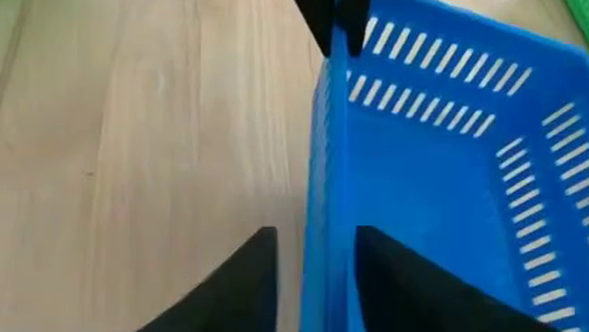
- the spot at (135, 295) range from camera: 18.2 cm
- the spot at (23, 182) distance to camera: 19.2 cm
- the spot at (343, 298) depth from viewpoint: 10.0 cm
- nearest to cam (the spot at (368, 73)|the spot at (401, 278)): the spot at (401, 278)
